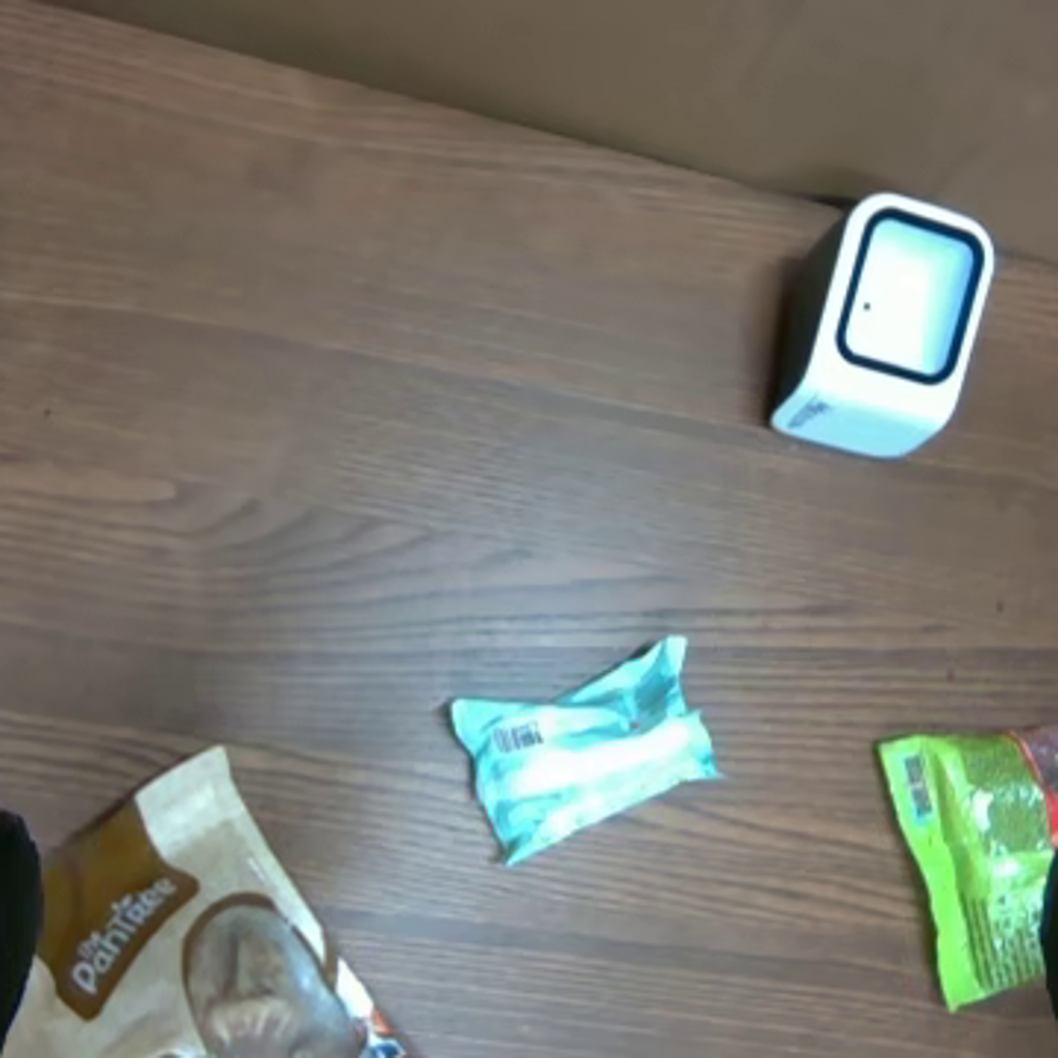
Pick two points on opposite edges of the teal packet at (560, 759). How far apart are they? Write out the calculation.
Actual size ≈ 12.4 cm
Edges: (476, 784), (701, 718)
Size in the image = √((701 - 476)² + (784 - 718)²) = 234 px
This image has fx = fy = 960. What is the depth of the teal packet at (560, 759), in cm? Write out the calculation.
Depth = focal length · actual size / size in the image = 960 · 12.4 / 234 = 50.9 cm
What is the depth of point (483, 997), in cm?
46.8
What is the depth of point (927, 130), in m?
0.537
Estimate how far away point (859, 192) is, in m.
0.595
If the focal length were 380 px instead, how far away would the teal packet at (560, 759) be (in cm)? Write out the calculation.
Depth = focal length · actual size / size in the image = 380 · 12.4 / 234 = 20.1 cm
